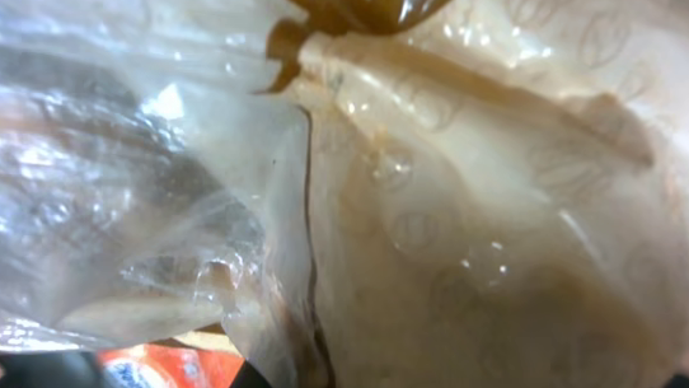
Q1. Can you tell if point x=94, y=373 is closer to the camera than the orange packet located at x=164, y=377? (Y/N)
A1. N

